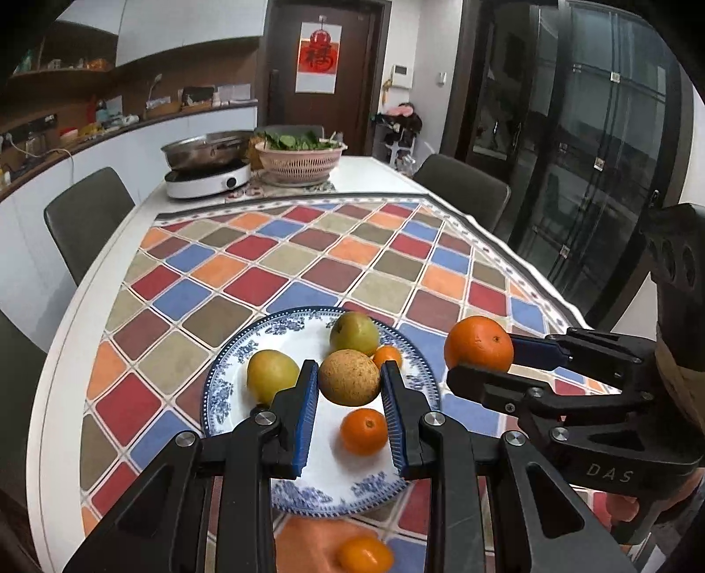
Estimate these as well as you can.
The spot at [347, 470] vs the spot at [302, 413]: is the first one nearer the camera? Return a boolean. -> False
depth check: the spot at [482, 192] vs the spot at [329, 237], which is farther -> spot at [482, 192]
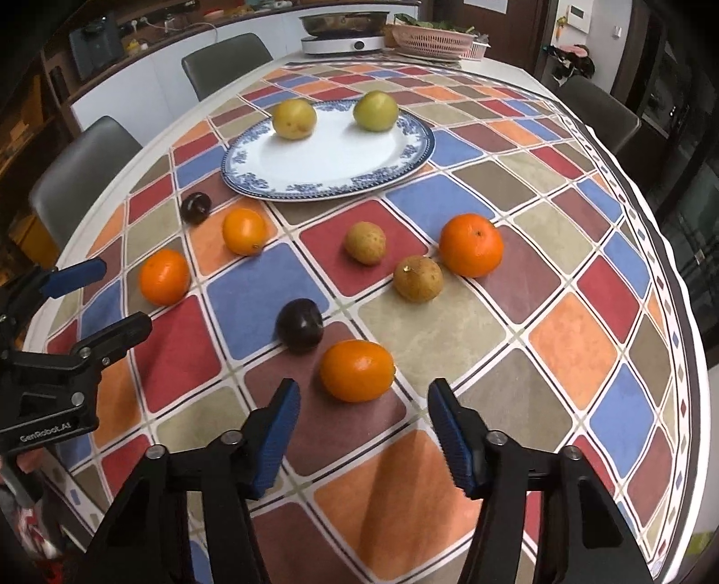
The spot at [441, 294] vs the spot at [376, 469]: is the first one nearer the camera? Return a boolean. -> False
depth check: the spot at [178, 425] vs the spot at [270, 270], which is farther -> spot at [270, 270]
